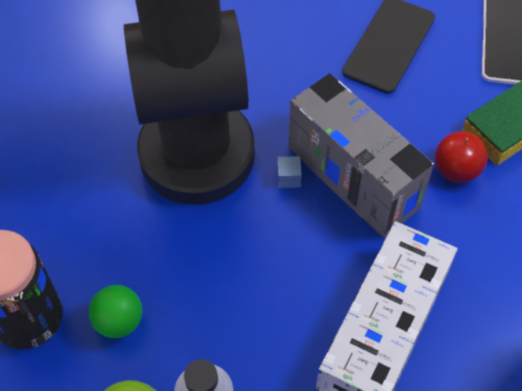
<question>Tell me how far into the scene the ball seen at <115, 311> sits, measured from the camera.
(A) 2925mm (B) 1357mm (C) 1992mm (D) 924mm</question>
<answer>(D) 924mm</answer>
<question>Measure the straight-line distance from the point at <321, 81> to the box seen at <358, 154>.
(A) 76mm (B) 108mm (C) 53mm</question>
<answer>(B) 108mm</answer>
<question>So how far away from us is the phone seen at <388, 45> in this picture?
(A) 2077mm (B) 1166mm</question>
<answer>(B) 1166mm</answer>
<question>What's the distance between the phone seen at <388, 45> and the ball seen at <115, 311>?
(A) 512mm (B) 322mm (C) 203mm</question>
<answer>(A) 512mm</answer>
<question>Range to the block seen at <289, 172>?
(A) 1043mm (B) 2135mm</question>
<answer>(A) 1043mm</answer>
